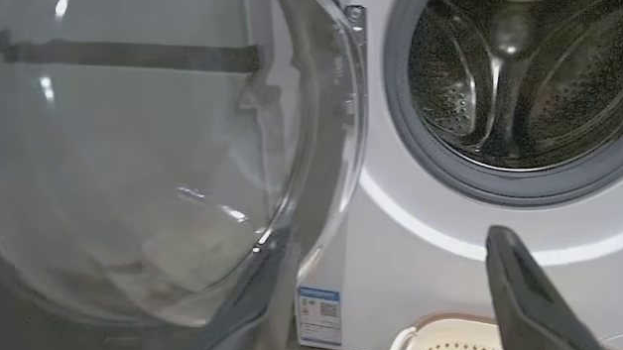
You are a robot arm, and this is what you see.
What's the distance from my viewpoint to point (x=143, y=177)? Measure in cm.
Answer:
33.2 cm.
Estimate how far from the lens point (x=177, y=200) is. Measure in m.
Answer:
0.357 m.
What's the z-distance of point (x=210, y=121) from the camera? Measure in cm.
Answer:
36.3 cm.
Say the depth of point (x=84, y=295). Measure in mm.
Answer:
318 mm.
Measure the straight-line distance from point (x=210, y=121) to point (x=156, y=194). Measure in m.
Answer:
0.063 m.
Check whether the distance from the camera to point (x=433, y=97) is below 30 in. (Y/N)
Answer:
Y.
